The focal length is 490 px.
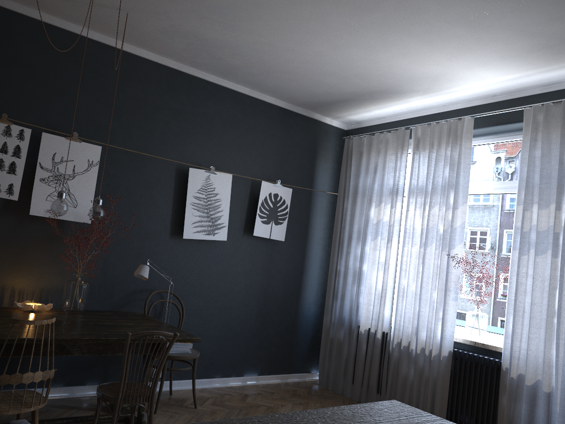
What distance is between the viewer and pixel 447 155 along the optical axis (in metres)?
4.45

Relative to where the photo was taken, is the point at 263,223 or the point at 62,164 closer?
the point at 62,164

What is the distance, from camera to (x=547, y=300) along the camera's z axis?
142 inches

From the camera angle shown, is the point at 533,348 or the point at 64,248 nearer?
the point at 533,348

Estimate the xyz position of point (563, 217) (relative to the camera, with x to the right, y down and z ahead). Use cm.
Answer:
(207, -2, 360)

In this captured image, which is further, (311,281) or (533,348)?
(311,281)

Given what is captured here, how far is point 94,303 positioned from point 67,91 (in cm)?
176

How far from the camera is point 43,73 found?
387 centimetres

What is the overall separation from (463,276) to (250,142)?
2468mm

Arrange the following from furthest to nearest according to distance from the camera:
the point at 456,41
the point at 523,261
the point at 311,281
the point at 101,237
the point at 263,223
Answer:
the point at 311,281, the point at 263,223, the point at 101,237, the point at 523,261, the point at 456,41

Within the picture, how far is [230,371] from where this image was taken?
4940 millimetres

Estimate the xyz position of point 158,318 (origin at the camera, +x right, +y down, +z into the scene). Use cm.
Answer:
(-113, 90, 447)

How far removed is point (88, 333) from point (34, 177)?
1.50 m

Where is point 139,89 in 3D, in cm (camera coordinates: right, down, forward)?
(-127, -116, 433)

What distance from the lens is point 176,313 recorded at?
4.57 metres

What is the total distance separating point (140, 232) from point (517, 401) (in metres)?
3.34

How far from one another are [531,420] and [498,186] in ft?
6.49

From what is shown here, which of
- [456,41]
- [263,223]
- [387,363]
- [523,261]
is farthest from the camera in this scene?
[263,223]

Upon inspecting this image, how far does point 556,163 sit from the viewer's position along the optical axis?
3707mm

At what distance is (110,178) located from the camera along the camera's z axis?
4192 millimetres

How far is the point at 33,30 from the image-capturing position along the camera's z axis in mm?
3819

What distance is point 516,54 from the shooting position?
354cm

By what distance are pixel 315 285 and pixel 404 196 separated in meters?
1.41
